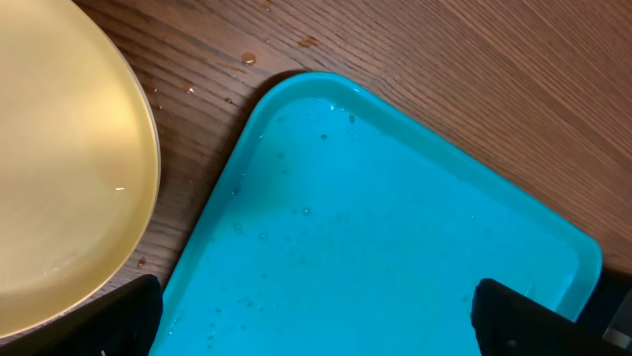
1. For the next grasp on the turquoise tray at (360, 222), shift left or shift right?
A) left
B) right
B)
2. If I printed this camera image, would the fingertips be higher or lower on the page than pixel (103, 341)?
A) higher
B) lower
A)
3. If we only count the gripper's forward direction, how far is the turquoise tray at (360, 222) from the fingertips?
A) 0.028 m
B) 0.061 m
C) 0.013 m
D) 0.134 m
D)
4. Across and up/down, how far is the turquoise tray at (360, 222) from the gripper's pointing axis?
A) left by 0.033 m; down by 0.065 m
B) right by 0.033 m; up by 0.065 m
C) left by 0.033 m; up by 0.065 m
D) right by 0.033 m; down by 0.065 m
D)
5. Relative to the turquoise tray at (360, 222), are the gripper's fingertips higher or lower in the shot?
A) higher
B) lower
B)
